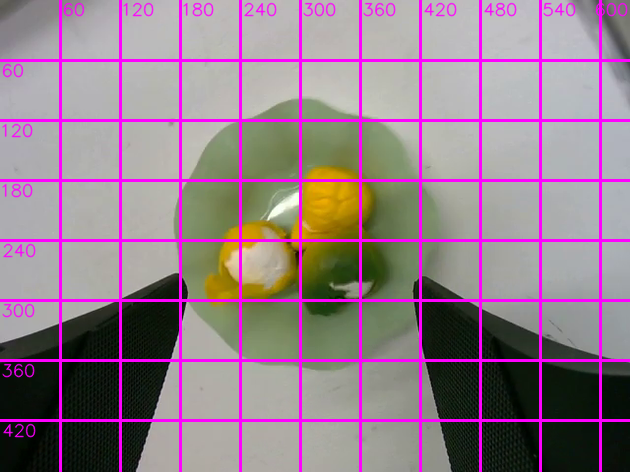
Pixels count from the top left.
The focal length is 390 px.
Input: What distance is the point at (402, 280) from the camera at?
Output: 31.9 cm.
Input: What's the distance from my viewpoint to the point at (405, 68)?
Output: 36.5 cm.
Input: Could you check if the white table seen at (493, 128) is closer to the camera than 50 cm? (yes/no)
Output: Yes.
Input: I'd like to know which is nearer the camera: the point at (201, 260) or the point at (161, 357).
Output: The point at (161, 357).
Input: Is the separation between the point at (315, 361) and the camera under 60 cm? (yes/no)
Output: Yes.
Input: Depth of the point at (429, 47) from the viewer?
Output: 36.0 cm.
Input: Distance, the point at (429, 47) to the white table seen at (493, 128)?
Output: 9.7 cm.
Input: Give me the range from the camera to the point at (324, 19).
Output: 38.0 cm.
